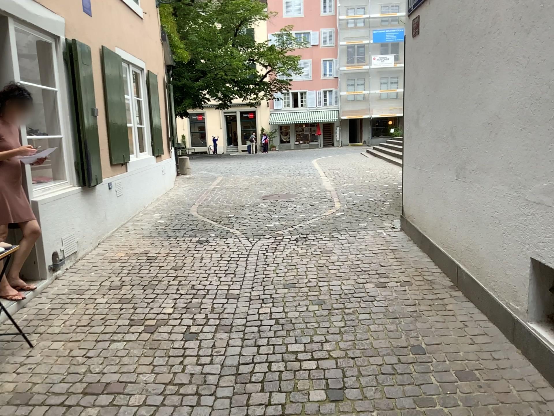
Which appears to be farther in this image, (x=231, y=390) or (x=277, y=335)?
(x=277, y=335)

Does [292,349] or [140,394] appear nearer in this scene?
[140,394]

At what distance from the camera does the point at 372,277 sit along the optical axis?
3982 mm

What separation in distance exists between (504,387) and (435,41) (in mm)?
2830

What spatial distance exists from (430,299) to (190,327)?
1.77 meters

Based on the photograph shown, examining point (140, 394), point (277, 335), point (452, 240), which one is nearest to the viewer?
point (140, 394)

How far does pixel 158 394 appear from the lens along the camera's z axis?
2.48 metres

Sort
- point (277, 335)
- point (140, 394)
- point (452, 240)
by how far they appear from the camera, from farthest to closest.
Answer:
1. point (452, 240)
2. point (277, 335)
3. point (140, 394)

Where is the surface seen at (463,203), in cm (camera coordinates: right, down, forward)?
(139, -3, 335)

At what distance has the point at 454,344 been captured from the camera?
277 cm

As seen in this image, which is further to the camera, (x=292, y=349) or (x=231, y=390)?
(x=292, y=349)

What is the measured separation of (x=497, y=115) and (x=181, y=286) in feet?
9.19

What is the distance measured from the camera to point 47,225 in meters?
4.34

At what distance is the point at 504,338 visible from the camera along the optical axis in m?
2.80

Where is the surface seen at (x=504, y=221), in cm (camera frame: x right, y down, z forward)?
(138, 8, 274)

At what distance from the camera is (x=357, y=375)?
254cm

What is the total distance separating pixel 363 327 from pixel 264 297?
0.95m

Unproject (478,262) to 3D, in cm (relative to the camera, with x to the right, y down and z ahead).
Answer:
(139, 36, 312)

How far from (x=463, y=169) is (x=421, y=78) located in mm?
1409

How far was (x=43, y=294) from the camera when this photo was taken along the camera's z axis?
3834 mm

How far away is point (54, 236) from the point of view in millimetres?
4375

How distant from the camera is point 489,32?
9.43ft

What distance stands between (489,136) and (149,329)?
260 cm
